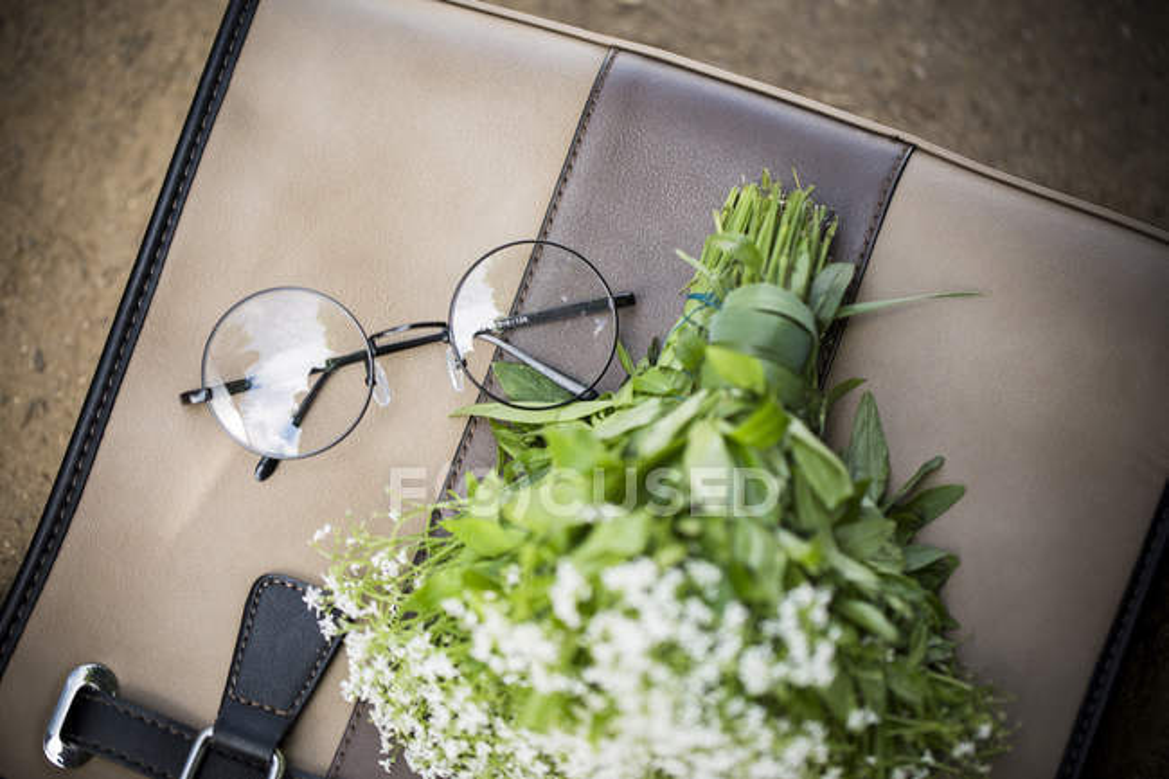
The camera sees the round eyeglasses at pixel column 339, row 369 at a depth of 12.0 inches.
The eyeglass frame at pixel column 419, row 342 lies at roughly 11.8 inches from the camera.
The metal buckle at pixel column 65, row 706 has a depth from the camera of 11.6 inches.
